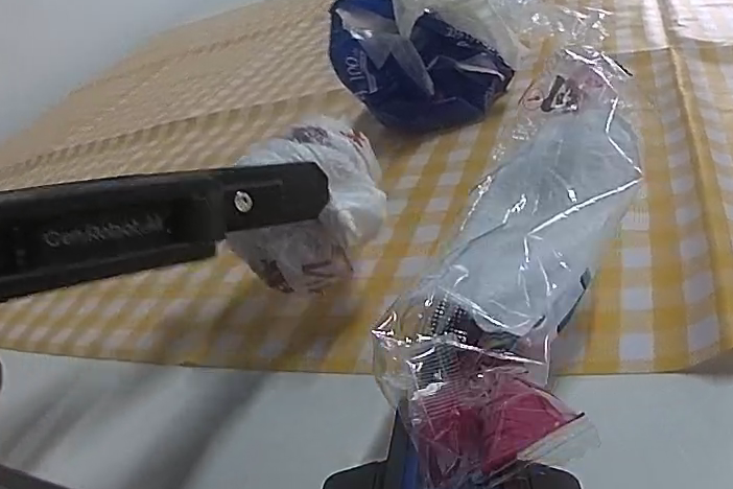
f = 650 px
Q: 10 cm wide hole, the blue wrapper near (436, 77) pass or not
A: yes
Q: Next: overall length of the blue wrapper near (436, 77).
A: About 10.1 cm, I think.
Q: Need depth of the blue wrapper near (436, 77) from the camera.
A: The camera is 34.3 cm from the blue wrapper near (436, 77).
